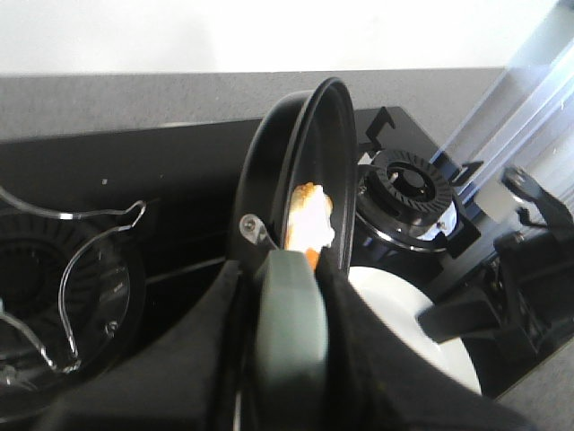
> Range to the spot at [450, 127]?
The range from the camera to the spot at [450, 127] is 0.777 m.
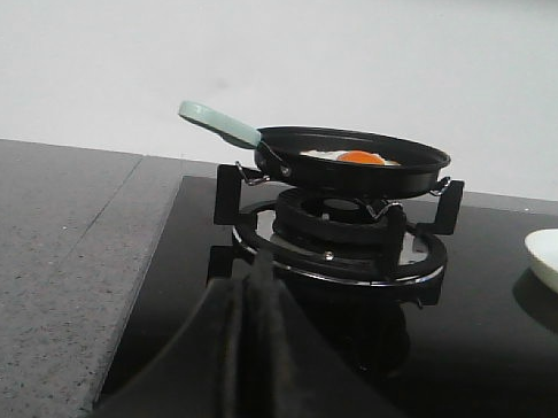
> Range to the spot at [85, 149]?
The range from the camera to the spot at [85, 149] is 0.722 m.
